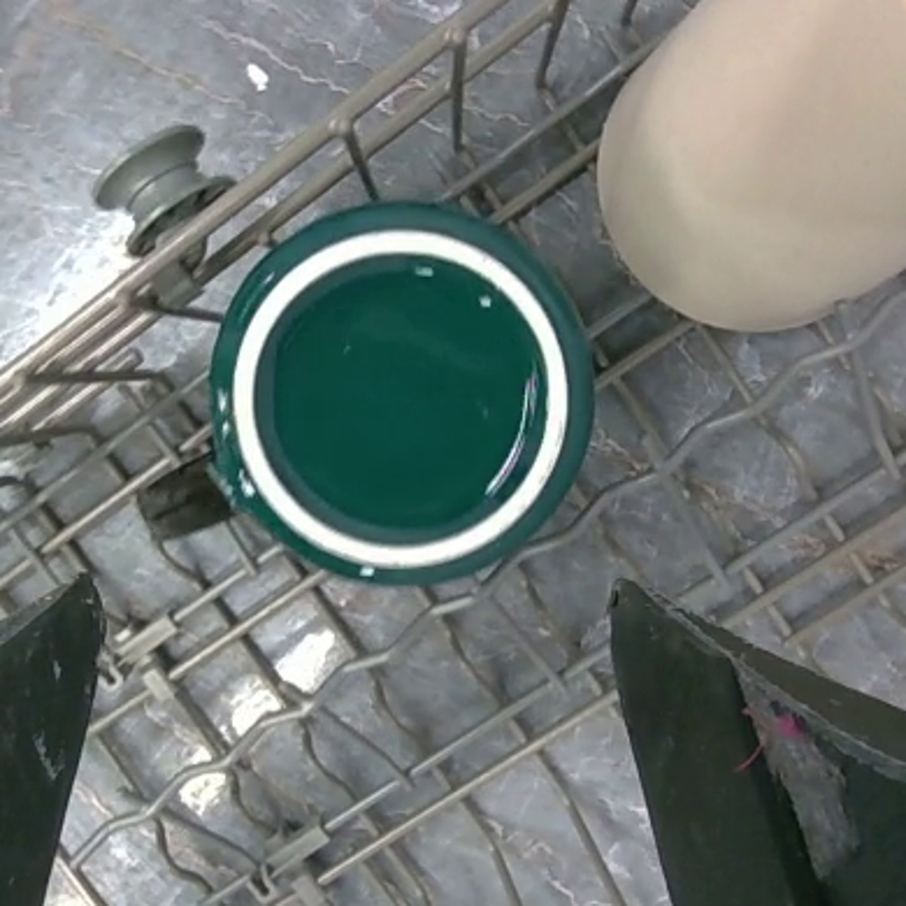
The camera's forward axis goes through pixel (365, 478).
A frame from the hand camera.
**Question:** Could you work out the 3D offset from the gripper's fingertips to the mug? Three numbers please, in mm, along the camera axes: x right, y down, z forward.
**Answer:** 9, -39, 41

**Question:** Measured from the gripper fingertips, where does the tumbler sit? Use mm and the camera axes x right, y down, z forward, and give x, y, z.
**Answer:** 80, -82, 8

